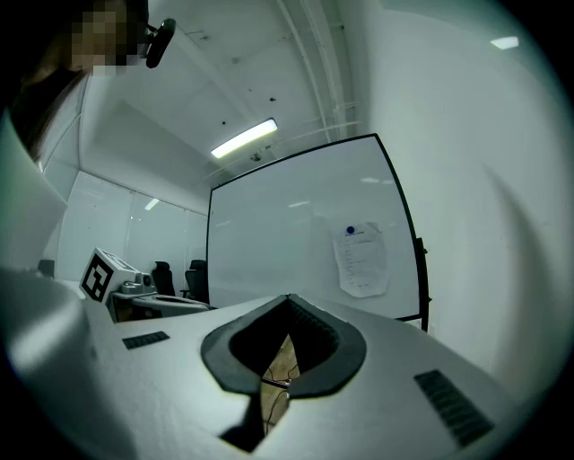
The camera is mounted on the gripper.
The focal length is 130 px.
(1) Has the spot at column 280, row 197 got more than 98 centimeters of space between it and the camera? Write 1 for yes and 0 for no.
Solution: 0
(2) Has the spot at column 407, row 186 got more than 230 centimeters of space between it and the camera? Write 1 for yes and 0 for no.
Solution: 0
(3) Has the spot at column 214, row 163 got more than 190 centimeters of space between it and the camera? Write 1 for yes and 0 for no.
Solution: 1
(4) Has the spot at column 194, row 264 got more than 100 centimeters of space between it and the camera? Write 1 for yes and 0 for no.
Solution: 1
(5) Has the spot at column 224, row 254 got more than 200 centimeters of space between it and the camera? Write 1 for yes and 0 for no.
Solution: 0
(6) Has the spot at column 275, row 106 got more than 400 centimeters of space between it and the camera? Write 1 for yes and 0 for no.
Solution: 0
